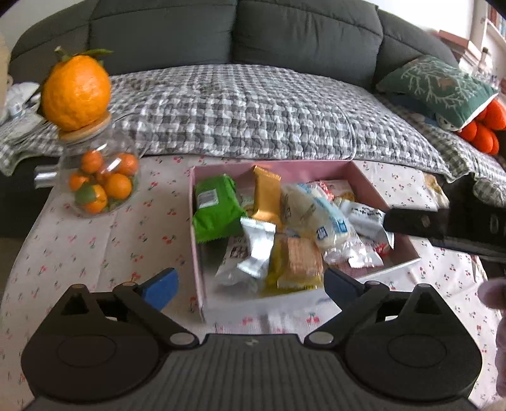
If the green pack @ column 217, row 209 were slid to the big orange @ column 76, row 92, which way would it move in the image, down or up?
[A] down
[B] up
B

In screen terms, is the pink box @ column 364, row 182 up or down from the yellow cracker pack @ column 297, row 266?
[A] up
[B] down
A

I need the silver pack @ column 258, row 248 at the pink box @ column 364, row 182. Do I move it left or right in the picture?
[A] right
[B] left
A

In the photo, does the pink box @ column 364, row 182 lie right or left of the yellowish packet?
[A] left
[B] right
B

